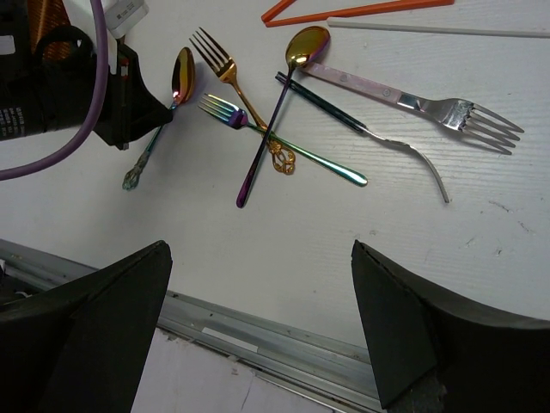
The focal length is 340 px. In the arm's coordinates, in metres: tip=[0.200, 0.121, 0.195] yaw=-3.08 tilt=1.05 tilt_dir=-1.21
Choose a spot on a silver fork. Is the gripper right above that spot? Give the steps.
Silver fork: at (461, 115)
Going straight down, the gripper lands at: (361, 245)
Offset right in the image ≈ 0.086 m
Offset up in the image ≈ 0.104 m
Image right, in the arm's axes = (cos(yaw), sin(yaw)) = (cos(-3.08), sin(-3.08)) = (-0.998, -0.062)
Image up, in the arm's axes = (-sin(yaw), cos(yaw)) = (0.062, -0.998)
Move = offset right · image right + offset up · image up = 0.086 · (-0.998, -0.062) + 0.104 · (0.062, -0.998) = (-0.079, -0.109) m
Target = tip + move = (0.200, 0.121) + (-0.079, -0.109) = (0.121, 0.012) m
Distance to move = √((-0.079)² + (-0.109)²) = 0.135 m
Lined up (within 0.02 m)? 0.135 ≥ 0.02, so no
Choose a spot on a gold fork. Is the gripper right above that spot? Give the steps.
Gold fork: at (220, 62)
Going straight down, the gripper lands at: (361, 245)
Offset right in the image ≈ -0.160 m
Offset up in the image ≈ 0.214 m
Image right, in the arm's axes = (cos(yaw), sin(yaw)) = (cos(-3.08), sin(-3.08)) = (-0.998, -0.062)
Image up, in the arm's axes = (-sin(yaw), cos(yaw)) = (0.062, -0.998)
Move = offset right · image right + offset up · image up = -0.160 · (-0.998, -0.062) + 0.214 · (0.062, -0.998) = (0.173, -0.204) m
Target = tip + move = (0.200, 0.121) + (0.173, -0.204) = (0.373, -0.083) m
Distance to move = √(0.173² + (-0.204)²) = 0.267 m
Lined up (within 0.02 m)? 0.267 ≥ 0.02, so no
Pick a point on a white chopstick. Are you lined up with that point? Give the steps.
White chopstick: at (335, 21)
Going straight down, the gripper lands at: (361, 245)
Offset right in the image ≈ -0.019 m
Offset up in the image ≈ 0.223 m
Image right, in the arm's axes = (cos(yaw), sin(yaw)) = (cos(-3.08), sin(-3.08)) = (-0.998, -0.062)
Image up, in the arm's axes = (-sin(yaw), cos(yaw)) = (0.062, -0.998)
Move = offset right · image right + offset up · image up = -0.019 · (-0.998, -0.062) + 0.223 · (0.062, -0.998) = (0.033, -0.221) m
Target = tip + move = (0.200, 0.121) + (0.033, -0.221) = (0.233, -0.100) m
Distance to move = √(0.033² + (-0.221)²) = 0.223 m
Lined up (within 0.02 m)? 0.223 ≥ 0.02, so no
